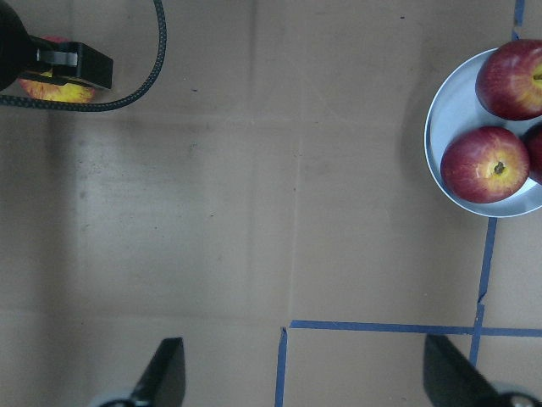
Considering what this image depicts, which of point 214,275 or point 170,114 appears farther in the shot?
point 214,275

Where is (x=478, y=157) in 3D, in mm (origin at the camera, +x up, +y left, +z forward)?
(43, -198, 384)

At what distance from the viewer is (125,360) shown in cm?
48.1

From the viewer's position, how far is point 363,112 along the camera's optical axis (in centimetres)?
44.0

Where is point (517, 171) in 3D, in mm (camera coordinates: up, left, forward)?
(28, -236, 380)

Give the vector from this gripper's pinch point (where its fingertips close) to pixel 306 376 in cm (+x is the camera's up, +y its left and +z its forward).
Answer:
(-15.9, -2.7, 32.8)

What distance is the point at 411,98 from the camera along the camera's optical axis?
1.437 ft

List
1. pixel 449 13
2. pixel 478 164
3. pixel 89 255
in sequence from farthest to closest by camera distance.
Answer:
pixel 89 255, pixel 449 13, pixel 478 164

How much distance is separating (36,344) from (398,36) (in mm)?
558

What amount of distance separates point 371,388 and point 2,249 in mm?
478

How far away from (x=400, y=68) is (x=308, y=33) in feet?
0.357

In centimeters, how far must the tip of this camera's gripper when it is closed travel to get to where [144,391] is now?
6.9

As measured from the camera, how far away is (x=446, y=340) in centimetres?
13.9

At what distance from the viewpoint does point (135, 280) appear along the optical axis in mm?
466

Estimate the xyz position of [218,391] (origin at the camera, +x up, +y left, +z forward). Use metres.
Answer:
(-0.238, 0.073, 0.489)

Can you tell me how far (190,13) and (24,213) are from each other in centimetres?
29.4

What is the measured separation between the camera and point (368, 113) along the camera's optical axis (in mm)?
440

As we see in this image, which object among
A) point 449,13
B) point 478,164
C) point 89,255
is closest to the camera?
point 478,164

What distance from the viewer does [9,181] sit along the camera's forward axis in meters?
0.445

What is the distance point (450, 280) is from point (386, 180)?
146mm

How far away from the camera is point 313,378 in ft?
1.601

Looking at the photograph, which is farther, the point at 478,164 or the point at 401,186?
the point at 401,186

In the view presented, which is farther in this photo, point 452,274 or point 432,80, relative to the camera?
point 452,274

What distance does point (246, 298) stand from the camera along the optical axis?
47.1 cm

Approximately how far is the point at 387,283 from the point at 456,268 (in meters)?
0.084

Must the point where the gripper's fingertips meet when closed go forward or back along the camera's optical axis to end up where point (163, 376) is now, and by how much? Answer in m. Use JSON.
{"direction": "back", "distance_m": 0.041}

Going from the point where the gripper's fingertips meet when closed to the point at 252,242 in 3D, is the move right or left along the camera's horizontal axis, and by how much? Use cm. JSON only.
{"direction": "left", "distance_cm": 3.8}
